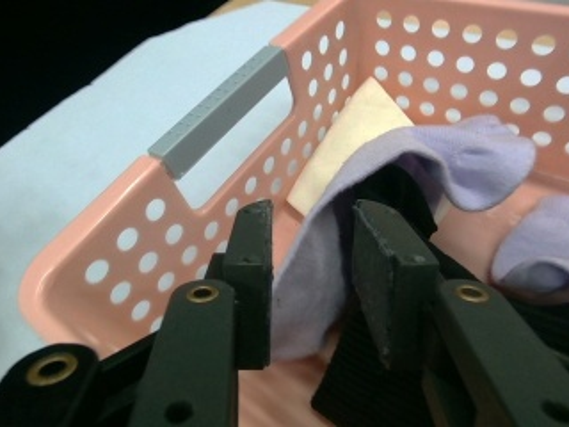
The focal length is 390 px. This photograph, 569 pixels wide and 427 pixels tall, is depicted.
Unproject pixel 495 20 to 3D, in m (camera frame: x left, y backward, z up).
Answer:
(-0.093, -0.169, 0.085)

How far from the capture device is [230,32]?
0.364 meters

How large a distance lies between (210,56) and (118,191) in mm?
248

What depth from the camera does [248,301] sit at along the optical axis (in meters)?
0.077

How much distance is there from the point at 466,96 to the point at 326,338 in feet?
0.467

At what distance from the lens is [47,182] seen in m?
0.279

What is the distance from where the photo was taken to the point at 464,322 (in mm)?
61

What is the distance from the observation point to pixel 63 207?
0.850ft

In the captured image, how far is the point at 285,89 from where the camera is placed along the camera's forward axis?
29.2 cm

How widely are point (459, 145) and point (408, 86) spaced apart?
0.079 metres

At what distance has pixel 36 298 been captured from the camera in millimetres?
116

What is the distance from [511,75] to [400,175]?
8.4 cm

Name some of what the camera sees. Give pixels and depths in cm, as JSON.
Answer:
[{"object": "black sock", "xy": [392, 187], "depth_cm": 15.3}, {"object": "lilac sock", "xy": [461, 150], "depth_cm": 14.9}]

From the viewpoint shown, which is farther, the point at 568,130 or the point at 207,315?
the point at 568,130

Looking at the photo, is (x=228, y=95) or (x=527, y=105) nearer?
(x=228, y=95)

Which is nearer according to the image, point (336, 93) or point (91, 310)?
point (91, 310)

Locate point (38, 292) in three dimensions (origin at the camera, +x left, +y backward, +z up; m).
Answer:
(0.075, -0.117, -0.024)

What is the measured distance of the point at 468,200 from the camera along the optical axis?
14.5 cm
